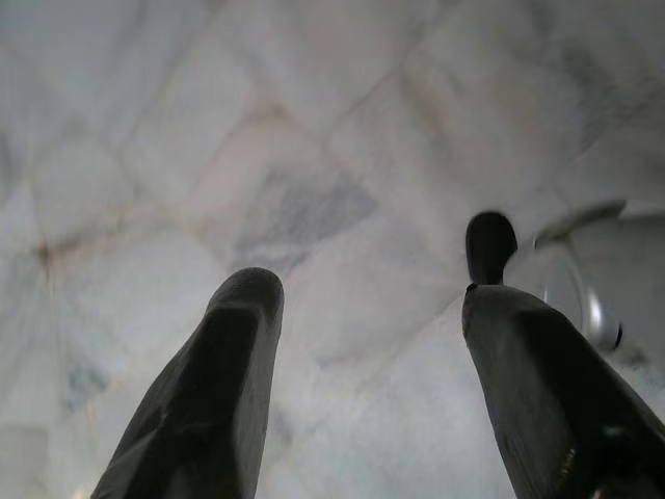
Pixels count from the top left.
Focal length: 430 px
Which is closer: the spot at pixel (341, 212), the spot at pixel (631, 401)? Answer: the spot at pixel (631, 401)
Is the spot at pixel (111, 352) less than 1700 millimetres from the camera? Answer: yes
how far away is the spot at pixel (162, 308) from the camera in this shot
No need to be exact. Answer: 698 millimetres
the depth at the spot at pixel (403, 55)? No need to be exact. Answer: 626 millimetres
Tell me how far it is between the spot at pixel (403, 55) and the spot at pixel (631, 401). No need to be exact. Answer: 645 millimetres
